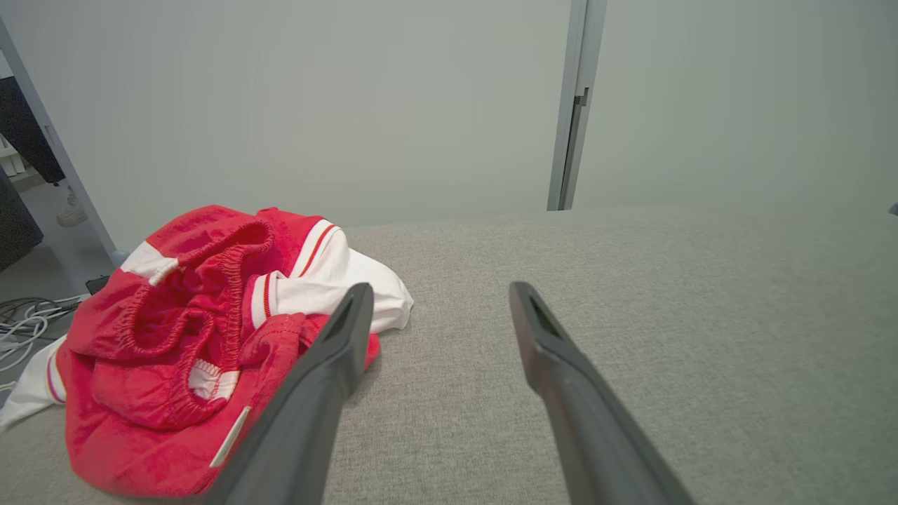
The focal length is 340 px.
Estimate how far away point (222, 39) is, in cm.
56.9
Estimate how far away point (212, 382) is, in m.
0.221
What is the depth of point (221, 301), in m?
0.239
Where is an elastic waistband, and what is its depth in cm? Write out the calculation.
Location: (233, 281)
Opposite edges: (131, 301), (242, 330)
Size in pixels = √((242 - 131)² + (330 - 301)²) = 115 px
Physical size ≈ 7.0 cm
Depth = focal length × physical size / size in pixels = 340 × 7.0 / 115 = 20.7 cm
